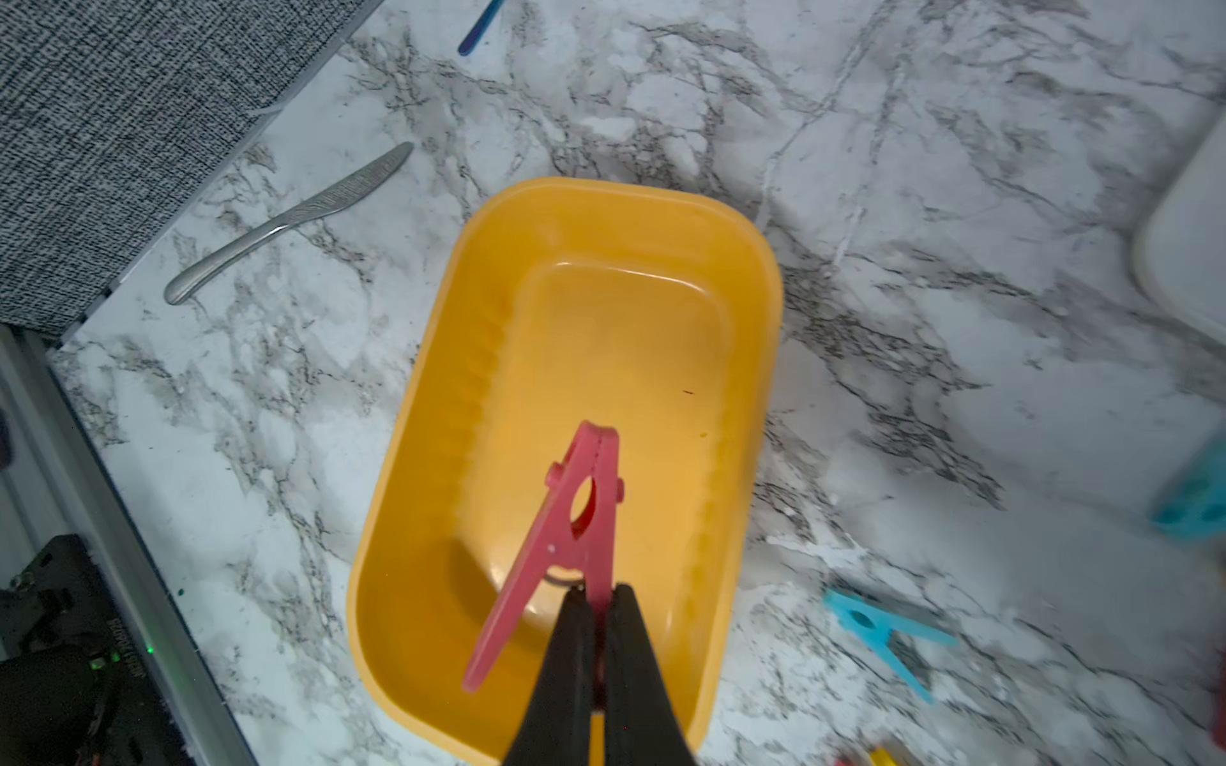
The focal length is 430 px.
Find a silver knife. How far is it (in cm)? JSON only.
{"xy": [364, 182], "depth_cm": 32.7}
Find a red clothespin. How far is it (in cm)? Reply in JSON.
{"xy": [568, 544], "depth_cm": 9.1}
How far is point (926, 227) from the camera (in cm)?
24.5
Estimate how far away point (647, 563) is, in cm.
23.3
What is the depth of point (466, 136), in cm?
32.0
